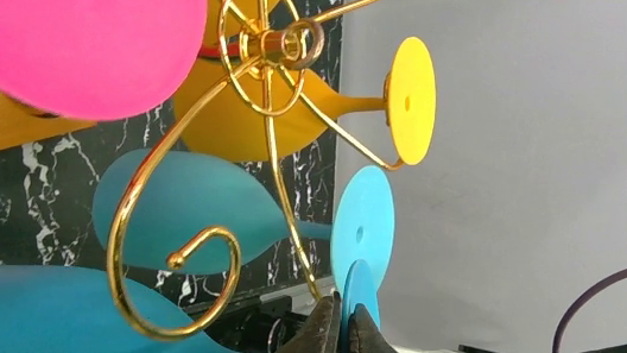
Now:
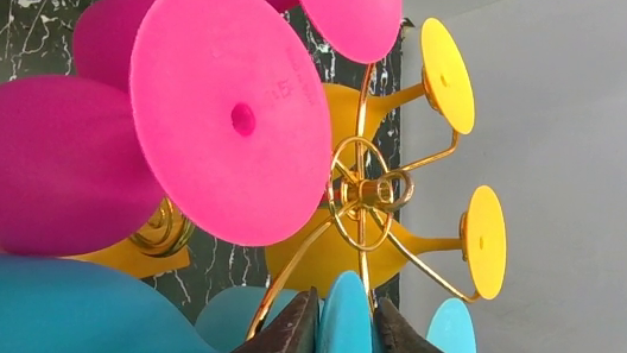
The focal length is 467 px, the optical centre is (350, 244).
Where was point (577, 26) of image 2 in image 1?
out of view
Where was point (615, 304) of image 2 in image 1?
[542, 198]
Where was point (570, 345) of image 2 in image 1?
[496, 235]
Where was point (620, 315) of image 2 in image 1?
[544, 208]
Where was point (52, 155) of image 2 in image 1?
out of view
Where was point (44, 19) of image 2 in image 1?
out of view
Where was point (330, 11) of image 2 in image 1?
out of view
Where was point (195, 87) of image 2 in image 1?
out of view
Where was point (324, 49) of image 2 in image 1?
out of view
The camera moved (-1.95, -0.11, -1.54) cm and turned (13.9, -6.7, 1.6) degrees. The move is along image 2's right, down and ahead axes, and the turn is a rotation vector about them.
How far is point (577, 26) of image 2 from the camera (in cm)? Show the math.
In image 1: out of view, so can't triangulate
Depth by eye: about 78.3 cm
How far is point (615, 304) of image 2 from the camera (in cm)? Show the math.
In image 1: (542, 198)
Lens distortion: small
Corrected for the turn = (542, 198) rotated by (-13.9, 6.7, -1.6) degrees = (611, 306)
Parallax in x = 611 - 615 = -4 px, too small to triangulate
Depth by eye: about 70.0 cm
